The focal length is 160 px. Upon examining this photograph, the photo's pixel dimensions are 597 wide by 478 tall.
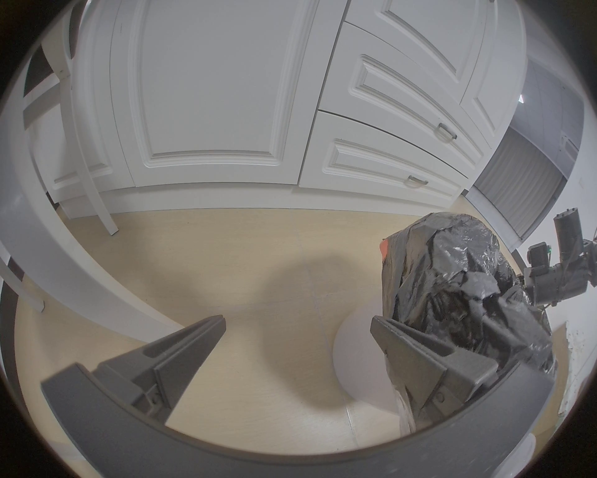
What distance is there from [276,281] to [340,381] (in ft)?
0.70

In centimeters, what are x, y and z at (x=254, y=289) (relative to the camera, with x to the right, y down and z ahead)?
(-8.0, 9.4, 28.6)

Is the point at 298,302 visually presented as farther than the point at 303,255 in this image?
No

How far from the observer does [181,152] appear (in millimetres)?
256

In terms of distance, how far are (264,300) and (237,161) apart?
28.5cm

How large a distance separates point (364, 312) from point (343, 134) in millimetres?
376

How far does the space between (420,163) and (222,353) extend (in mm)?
668

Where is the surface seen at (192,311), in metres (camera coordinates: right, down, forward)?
(-0.179, 0.124, 0.231)

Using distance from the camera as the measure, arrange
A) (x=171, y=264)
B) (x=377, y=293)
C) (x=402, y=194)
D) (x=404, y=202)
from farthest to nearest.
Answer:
(x=404, y=202) > (x=402, y=194) > (x=377, y=293) > (x=171, y=264)

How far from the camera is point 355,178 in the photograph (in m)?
0.40

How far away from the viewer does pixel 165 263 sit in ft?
0.89

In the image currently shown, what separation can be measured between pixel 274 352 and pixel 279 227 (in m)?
0.28

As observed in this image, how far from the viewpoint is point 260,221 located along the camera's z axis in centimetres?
40.1

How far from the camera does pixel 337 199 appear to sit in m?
0.46

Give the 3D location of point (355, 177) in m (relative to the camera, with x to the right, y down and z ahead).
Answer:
(0.155, -0.164, 0.399)

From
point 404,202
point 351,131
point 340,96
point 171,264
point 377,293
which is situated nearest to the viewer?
point 340,96

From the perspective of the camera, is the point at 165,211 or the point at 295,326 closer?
the point at 295,326

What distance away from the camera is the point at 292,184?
380 millimetres

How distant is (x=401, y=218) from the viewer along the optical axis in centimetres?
57.3

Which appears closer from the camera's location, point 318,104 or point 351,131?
point 318,104

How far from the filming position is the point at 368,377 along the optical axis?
20.7 cm

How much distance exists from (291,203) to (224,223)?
0.19 meters

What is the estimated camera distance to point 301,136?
29.4 centimetres
